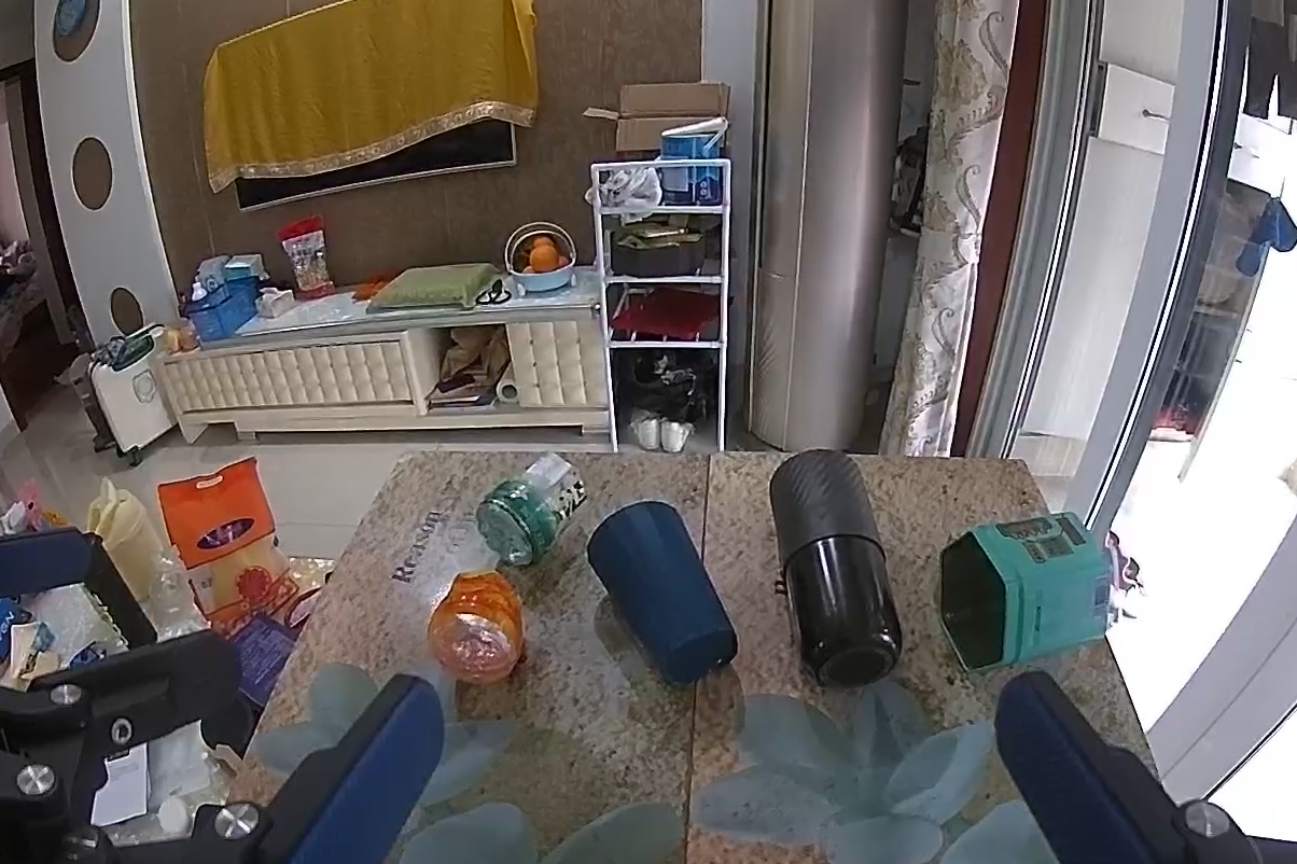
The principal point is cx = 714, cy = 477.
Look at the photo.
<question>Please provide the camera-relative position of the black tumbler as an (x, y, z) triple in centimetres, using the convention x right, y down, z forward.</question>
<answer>[6.8, 5.7, 42.1]</answer>
